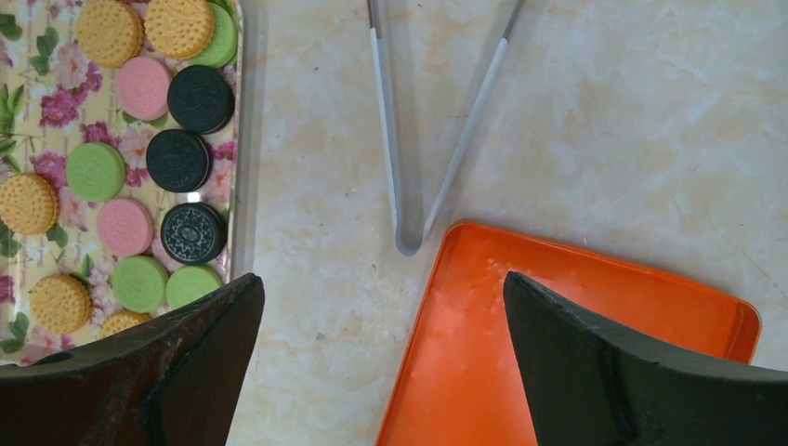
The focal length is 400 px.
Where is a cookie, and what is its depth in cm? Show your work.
Position in the image: (177, 160)
Edge pixels: (146, 161), (212, 161)
Span in the image = 212 - 146 = 66 px
True span ≈ 4.8 cm
Depth = focal length × true span / span in the image = 400 × 4.8 / 66 = 29.1 cm
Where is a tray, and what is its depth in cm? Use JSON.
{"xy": [56, 104], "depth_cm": 30.7}
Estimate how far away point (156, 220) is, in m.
0.30
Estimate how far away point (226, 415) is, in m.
0.11
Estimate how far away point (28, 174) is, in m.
0.31
